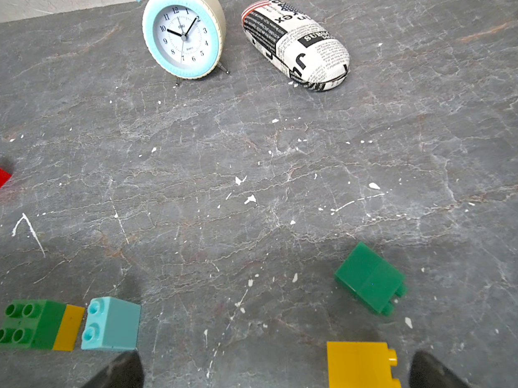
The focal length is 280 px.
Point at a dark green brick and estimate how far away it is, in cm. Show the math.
Pixel: (369, 276)
Edge pixels: (358, 298), (387, 262)
Size in the image = sqrt((387 - 358)**2 + (298 - 262)**2) = 46 px
Actual size ~ 3.2 cm
Distance from the camera = focal length * actual size / size in the image = 280 * 3.2 / 46 = 19.5 cm
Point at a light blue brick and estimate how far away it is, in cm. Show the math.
Pixel: (112, 322)
Edge pixels: (85, 322), (139, 328)
Size in the image = sqrt((139 - 85)**2 + (328 - 322)**2) = 54 px
Actual size ~ 3.9 cm
Distance from the camera = focal length * actual size / size in the image = 280 * 3.9 / 54 = 20.2 cm
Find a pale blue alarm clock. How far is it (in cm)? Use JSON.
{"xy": [182, 28], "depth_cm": 29.7}
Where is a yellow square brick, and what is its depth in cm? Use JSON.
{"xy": [361, 372], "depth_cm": 17.4}
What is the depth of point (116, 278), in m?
0.250
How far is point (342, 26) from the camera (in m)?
0.343
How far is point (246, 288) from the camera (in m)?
0.226
